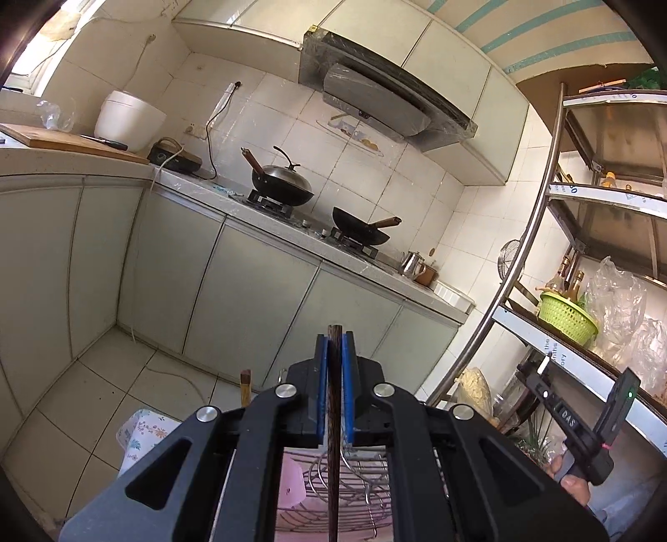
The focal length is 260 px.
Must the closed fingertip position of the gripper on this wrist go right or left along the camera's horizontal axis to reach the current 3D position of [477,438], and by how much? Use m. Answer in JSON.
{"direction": "right", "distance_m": 0.042}

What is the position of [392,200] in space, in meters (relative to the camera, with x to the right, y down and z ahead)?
(0.358, -0.456, 1.506)

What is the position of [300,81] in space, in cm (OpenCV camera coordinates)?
(-19.4, -112.5, 117.5)

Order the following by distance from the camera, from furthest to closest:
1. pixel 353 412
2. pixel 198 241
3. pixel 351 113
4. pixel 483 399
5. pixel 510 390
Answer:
pixel 351 113 > pixel 198 241 > pixel 510 390 > pixel 483 399 > pixel 353 412

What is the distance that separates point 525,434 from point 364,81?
1.572 metres

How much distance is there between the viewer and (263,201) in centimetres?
113.1

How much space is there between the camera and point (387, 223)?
977mm

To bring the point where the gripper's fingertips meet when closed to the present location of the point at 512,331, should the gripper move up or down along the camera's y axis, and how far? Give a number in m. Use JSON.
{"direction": "down", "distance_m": 0.104}

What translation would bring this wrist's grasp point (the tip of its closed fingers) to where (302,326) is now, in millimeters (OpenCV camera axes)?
(-126, 173, 889)

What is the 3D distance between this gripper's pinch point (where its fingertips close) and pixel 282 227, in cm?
80.6

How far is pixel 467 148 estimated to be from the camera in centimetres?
108.2

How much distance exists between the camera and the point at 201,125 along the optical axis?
46.30 inches

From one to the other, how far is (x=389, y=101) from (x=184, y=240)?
1.144 meters

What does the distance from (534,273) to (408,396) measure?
3.764 feet

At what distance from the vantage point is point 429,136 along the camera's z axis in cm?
126.9

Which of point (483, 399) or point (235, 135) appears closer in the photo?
point (483, 399)

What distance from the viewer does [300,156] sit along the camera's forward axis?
4.420ft

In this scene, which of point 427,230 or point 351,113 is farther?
point 427,230

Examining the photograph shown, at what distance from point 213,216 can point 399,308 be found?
32.84 inches

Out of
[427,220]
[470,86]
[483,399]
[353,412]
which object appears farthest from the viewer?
[427,220]

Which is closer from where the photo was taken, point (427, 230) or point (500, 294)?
point (500, 294)

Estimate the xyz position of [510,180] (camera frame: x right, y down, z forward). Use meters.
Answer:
(1.005, -0.541, 1.141)

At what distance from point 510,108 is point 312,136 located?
1257mm

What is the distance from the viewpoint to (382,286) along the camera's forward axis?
1.027 m

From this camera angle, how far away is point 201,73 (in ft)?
3.482

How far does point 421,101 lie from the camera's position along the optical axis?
3.057 ft

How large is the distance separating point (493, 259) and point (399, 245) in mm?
621
